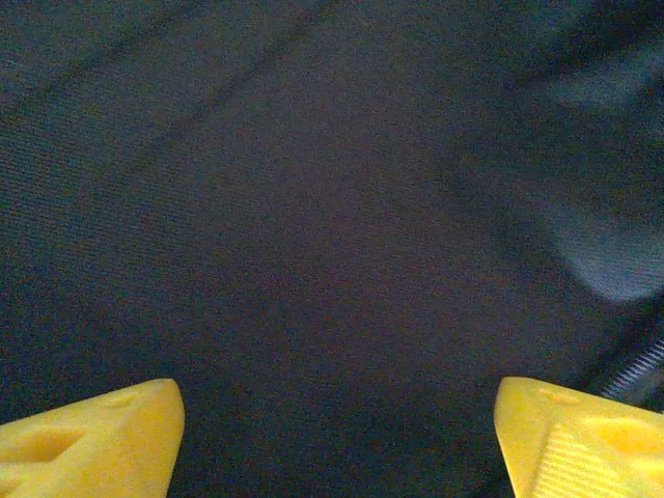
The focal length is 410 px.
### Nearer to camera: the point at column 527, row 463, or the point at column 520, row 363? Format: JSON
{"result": "point at column 527, row 463"}

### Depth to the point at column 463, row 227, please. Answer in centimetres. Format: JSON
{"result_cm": 13.2}

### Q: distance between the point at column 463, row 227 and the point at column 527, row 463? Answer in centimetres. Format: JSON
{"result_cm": 7.1}

